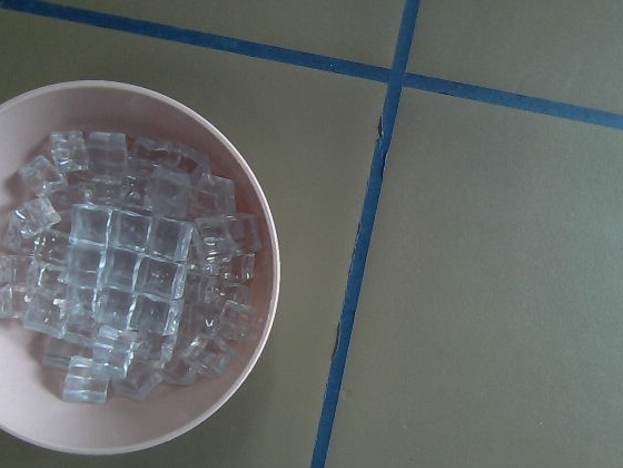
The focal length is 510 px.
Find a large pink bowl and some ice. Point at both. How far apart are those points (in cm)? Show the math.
Large pink bowl: at (15, 392), depth ≈ 30.7 cm
Ice: at (40, 175), depth ≈ 32.1 cm
Difference across the image ≈ 13.3 cm
Depth difference = 32.1 − 30.7 = 1.4 cm
Distance = √(difference across the image² + depth difference²) = √(13.3² + 1.4²) = 13.4 cm
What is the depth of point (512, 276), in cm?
36.8
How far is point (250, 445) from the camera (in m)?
0.374
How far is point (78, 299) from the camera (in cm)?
32.3
